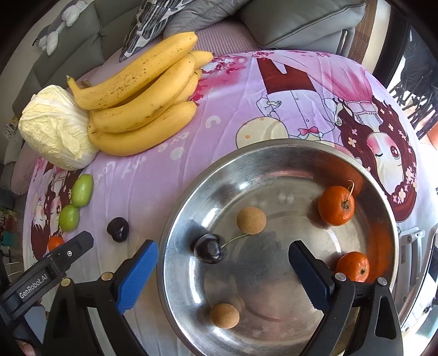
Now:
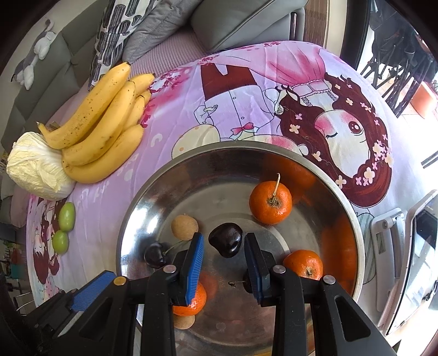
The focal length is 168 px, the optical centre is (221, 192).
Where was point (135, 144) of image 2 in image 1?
[186, 121]
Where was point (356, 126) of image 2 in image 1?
[395, 151]
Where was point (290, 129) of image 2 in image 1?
[349, 142]
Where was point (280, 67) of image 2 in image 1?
[335, 80]
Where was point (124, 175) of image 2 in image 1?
[169, 152]
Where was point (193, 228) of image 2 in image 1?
[264, 222]
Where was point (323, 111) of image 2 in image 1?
[372, 131]
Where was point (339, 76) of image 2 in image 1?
[382, 101]
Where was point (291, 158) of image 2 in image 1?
[357, 169]
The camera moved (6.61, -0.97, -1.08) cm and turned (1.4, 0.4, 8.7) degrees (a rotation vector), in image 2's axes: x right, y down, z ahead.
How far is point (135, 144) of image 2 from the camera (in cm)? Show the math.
In image 1: (186, 121)
Lens distortion: too large to triangulate
Depth ≈ 22.0 cm
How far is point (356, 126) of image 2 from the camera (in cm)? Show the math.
In image 1: (395, 151)
Lens distortion: too large to triangulate
Depth ≈ 14.9 cm
